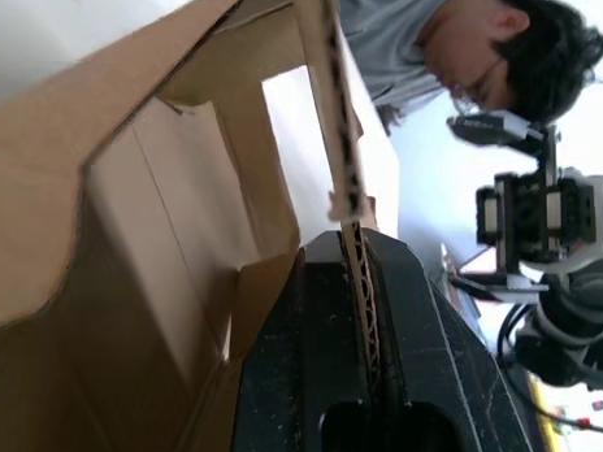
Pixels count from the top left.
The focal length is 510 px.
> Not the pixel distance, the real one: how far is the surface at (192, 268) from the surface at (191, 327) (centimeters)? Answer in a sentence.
The surface at (192, 268) and the surface at (191, 327) sit about 1.5 centimetres from each other.
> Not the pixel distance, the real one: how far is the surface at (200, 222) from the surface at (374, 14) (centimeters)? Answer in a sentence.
The surface at (200, 222) and the surface at (374, 14) sit about 90.6 centimetres from each other.
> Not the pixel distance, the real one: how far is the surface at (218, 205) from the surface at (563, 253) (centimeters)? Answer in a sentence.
The surface at (218, 205) and the surface at (563, 253) sit about 21.6 centimetres from each other.
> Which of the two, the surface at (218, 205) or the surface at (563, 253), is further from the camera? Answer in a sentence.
Between the surface at (218, 205) and the surface at (563, 253), the object deeper in the scene is the surface at (563, 253).
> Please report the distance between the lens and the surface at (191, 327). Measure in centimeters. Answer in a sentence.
The camera's distance to the surface at (191, 327) comes out to 11.4 centimetres.
